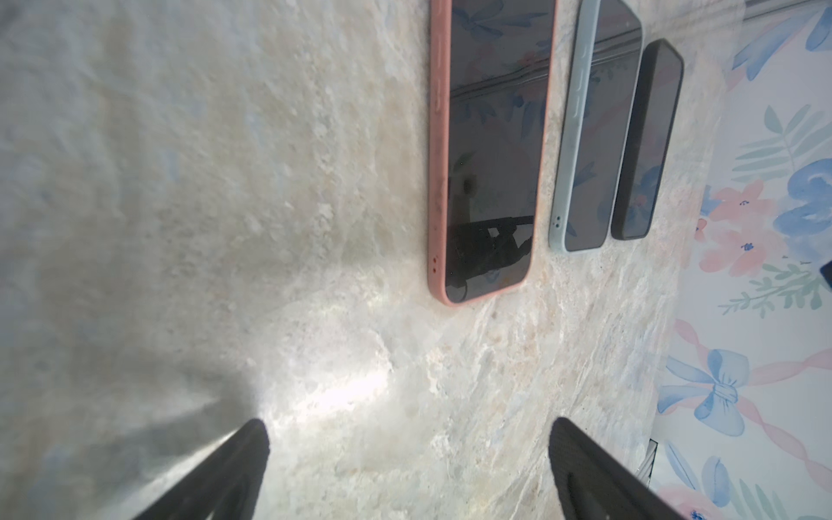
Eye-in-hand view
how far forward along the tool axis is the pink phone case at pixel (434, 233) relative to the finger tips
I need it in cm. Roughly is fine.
Something like 6 centimetres.
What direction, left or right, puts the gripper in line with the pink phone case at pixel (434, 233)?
For the pink phone case at pixel (434, 233), it's right.
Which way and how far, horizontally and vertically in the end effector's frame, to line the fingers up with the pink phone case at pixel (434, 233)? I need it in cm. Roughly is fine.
Aligning the claw with the pink phone case at pixel (434, 233) in the gripper's own frame takes 1 centimetre right and 4 centimetres up.
